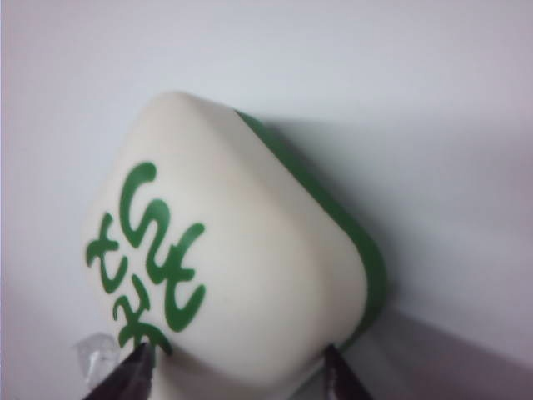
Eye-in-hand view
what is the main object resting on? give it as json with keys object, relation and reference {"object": "mahjong tile", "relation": "on", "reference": "pale surface"}
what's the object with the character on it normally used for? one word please gaming
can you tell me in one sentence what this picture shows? a close-up of a white mahjong tile with a green back and a green character on its face, lying on a pale surface with dark gripper tips at the bottom edge.
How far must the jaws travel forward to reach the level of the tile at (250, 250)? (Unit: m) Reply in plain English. 0.014 metres or so.
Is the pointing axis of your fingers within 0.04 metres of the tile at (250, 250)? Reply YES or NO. YES
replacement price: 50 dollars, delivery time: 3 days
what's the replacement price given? the replacement price is 50 dollars.
